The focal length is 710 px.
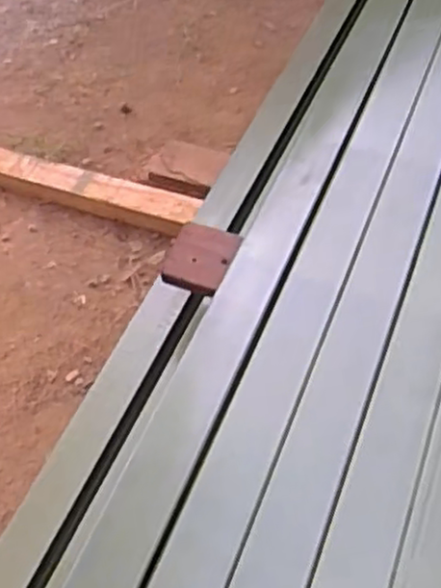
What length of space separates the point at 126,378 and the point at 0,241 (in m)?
0.452

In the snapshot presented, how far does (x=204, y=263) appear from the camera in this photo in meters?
0.843

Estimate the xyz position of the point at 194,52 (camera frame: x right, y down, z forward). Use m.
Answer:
(-0.057, -0.503, 1.488)

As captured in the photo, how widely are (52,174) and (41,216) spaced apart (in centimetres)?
7.4

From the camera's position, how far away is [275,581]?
0.621 metres

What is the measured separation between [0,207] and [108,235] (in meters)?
0.206

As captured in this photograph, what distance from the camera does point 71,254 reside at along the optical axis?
114.6 centimetres

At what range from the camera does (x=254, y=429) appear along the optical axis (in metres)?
0.687

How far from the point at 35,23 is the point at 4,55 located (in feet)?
0.428

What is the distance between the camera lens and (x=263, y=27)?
1.569 meters

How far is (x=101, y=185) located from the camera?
118.9cm

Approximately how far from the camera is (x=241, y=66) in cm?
147.2

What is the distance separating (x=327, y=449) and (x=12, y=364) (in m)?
0.541

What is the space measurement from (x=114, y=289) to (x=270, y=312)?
1.351 feet

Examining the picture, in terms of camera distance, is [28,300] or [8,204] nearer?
[28,300]

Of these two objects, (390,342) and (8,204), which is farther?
(8,204)

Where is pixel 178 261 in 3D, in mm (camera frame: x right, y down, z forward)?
(-51, -39, 845)

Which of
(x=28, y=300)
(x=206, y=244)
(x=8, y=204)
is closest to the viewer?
(x=206, y=244)

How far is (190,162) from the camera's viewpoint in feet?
4.178

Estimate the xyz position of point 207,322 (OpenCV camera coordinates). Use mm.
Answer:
(-15, 31, 756)

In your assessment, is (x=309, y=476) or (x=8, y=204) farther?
(x=8, y=204)

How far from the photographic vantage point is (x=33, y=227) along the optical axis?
1181 mm

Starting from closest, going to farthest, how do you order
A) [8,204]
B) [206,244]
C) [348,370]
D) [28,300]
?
[348,370]
[206,244]
[28,300]
[8,204]
